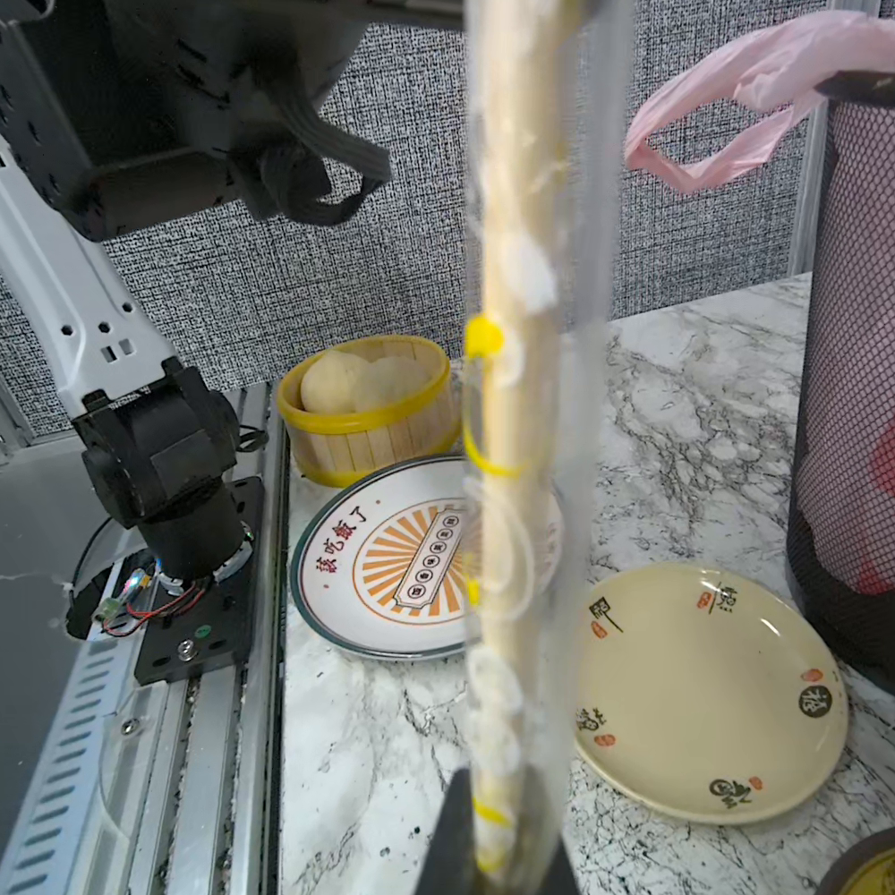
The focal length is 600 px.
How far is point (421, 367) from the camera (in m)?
0.582
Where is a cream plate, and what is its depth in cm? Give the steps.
Pixel: (712, 697)
Edges: (704, 821), (723, 571)
Size in pixels = sqrt((723 - 704)^2 + (821 - 571)^2) = 251 px
True size ≈ 14.6 cm
Depth = focal length * true size / size in pixels = 600 * 14.6 / 251 = 34.9 cm
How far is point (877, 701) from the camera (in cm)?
32.3
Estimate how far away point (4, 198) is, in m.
0.318
